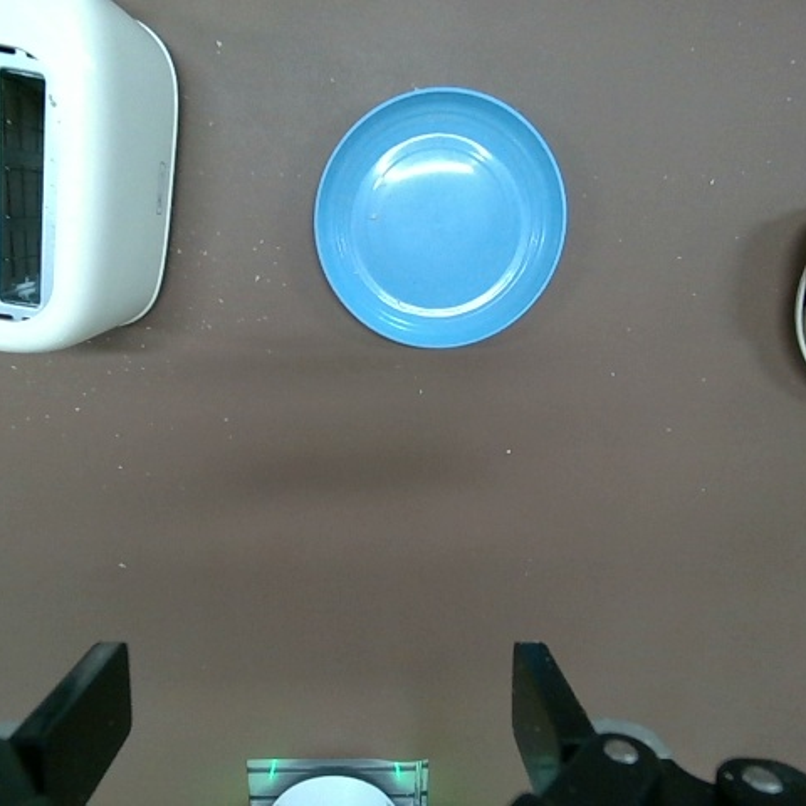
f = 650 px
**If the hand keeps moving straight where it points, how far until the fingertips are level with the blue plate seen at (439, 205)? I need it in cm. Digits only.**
37.9

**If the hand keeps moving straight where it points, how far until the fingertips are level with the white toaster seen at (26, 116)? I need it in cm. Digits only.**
24.1

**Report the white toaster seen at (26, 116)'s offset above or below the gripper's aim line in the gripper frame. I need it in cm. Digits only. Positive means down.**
-21.8

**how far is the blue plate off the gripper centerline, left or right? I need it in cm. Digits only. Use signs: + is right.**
+6.9

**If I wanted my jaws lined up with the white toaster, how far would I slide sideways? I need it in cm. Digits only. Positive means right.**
-19.3

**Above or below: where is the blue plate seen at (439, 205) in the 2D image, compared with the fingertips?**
above

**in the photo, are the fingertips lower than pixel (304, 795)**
no

